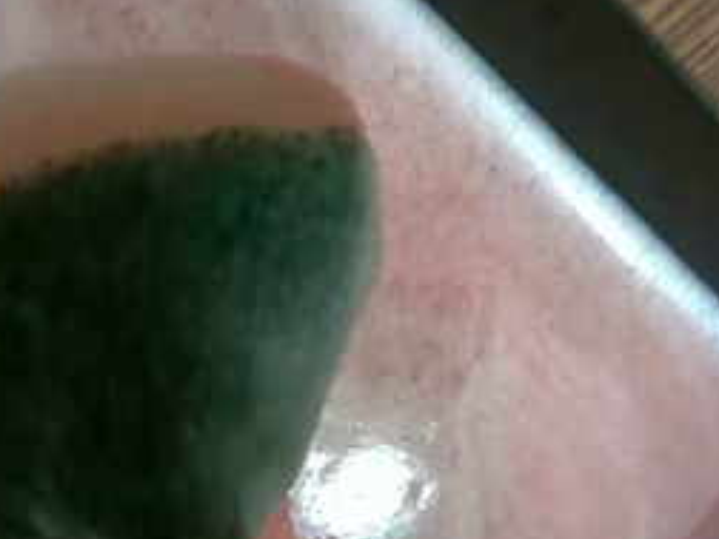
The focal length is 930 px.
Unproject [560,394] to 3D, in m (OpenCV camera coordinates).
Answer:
(0.036, 0.024, 0.180)

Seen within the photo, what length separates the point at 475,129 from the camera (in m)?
0.165

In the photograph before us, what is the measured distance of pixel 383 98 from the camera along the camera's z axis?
6.23 inches

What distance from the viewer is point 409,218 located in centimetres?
16.4

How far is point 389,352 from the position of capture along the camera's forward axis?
0.167 m

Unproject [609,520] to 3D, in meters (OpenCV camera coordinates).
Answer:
(0.048, 0.049, 0.189)

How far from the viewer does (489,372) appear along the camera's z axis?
0.174m

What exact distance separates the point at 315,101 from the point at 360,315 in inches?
1.46

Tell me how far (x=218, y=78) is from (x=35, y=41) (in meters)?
0.029

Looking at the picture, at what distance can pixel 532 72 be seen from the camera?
0.158m

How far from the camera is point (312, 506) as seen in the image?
16.6 centimetres

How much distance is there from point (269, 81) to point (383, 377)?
0.055m

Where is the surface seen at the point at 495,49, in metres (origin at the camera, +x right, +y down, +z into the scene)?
(0.021, -0.035, 0.158)

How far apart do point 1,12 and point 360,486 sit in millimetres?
101

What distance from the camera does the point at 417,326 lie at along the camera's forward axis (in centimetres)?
16.8

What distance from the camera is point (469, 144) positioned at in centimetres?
16.5

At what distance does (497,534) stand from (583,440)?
0.079ft
